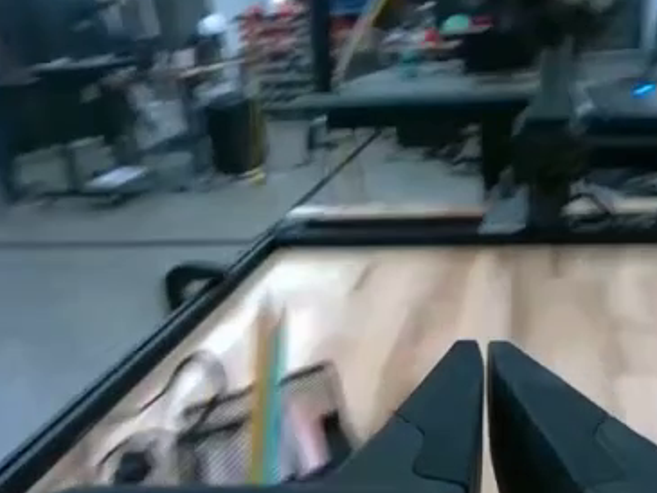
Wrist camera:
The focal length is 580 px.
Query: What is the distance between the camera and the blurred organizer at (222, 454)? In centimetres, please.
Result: roughly 39.4 centimetres
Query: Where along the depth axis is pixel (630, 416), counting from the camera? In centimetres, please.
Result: roughly 36.5 centimetres
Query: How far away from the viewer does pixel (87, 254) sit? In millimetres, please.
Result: roughly 3230 millimetres
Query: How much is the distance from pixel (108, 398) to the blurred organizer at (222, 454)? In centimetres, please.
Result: roughly 12.7 centimetres
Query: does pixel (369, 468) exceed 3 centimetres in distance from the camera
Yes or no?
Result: yes
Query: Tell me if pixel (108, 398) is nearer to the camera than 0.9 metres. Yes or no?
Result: yes
